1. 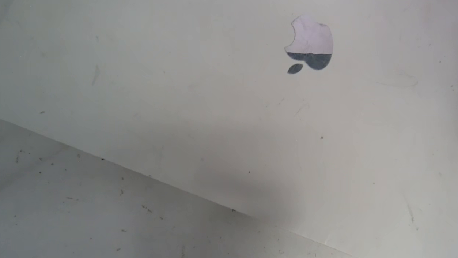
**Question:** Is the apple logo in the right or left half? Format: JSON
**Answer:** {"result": "right"}

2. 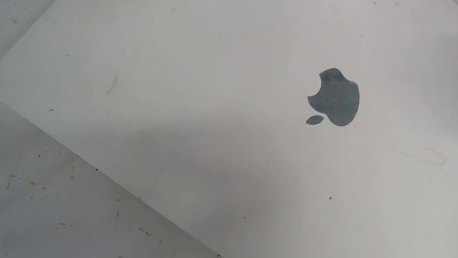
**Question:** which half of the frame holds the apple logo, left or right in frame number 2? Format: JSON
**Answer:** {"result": "right"}

